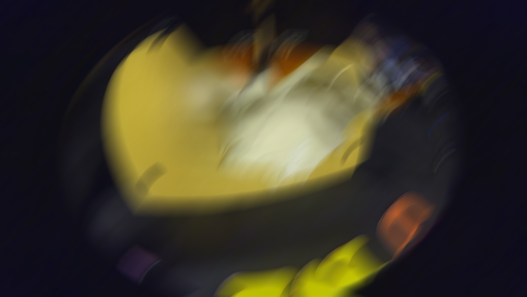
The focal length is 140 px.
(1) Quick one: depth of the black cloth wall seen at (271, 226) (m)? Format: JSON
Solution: {"estimate_m": 0.334}
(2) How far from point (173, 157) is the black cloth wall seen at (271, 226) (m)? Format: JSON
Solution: {"estimate_m": 0.383}
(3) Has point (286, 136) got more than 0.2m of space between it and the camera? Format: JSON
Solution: {"estimate": true}
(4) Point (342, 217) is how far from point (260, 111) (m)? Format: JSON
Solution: {"estimate_m": 0.472}
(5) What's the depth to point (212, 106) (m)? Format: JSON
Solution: {"estimate_m": 0.325}
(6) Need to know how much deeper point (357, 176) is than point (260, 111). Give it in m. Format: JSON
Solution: {"estimate_m": 0.207}
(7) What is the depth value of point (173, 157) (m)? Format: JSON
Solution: {"estimate_m": 0.339}
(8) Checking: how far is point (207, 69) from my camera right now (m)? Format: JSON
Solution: {"estimate_m": 0.283}
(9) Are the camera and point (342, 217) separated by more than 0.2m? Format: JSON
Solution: {"estimate": true}
